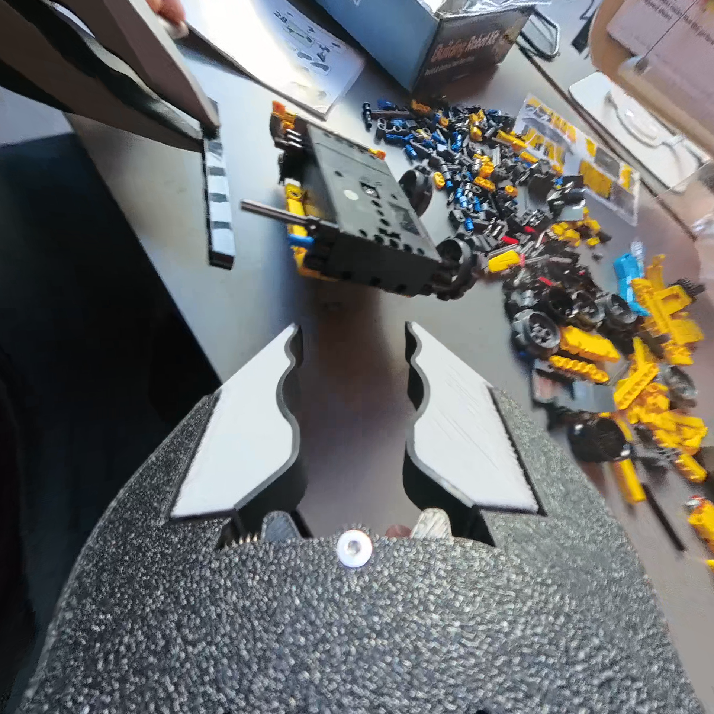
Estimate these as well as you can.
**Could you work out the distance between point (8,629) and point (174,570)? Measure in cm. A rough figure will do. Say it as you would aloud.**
twenty-one centimetres

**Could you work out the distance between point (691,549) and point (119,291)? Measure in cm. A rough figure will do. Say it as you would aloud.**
fifty centimetres

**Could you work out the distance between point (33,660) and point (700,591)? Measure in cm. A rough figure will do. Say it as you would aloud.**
forty centimetres

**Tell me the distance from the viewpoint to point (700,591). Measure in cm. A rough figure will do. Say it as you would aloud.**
twenty centimetres

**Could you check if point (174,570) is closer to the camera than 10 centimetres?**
yes

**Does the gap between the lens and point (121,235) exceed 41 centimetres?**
no

